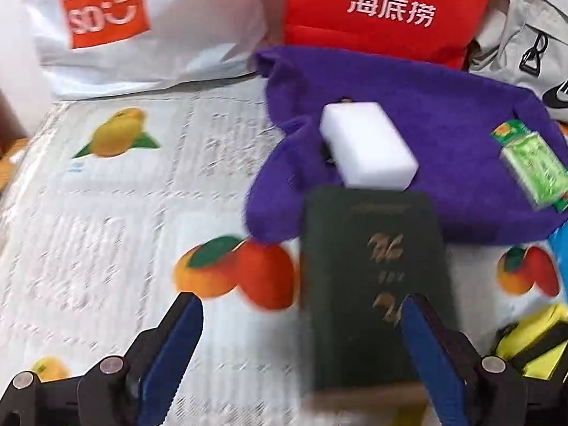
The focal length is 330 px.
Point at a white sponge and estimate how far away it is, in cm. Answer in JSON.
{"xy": [367, 147], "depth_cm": 23.6}
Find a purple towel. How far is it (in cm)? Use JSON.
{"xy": [459, 139], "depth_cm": 31.9}
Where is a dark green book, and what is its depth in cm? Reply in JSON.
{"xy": [375, 290], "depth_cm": 15.2}
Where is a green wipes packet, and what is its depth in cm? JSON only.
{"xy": [538, 168], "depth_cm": 27.0}
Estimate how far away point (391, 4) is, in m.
0.292
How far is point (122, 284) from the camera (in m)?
0.198
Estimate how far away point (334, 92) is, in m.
0.321
